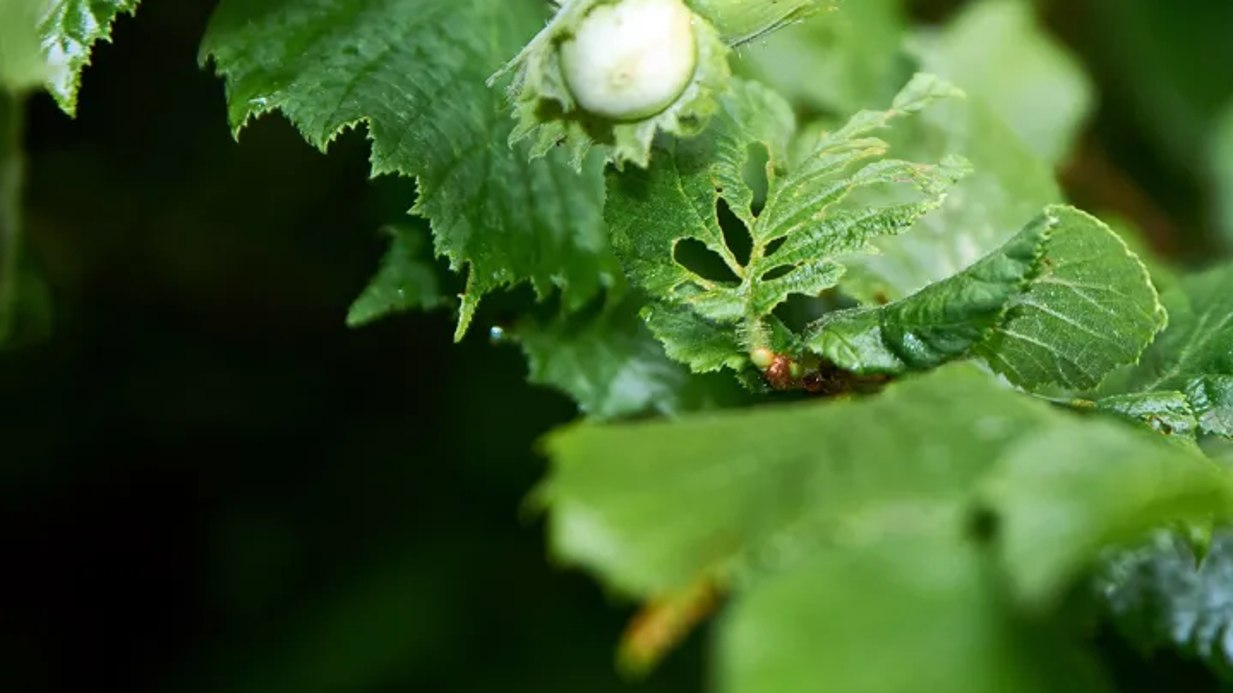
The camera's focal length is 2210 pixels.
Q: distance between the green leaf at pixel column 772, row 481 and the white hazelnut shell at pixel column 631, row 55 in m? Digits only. 0.05
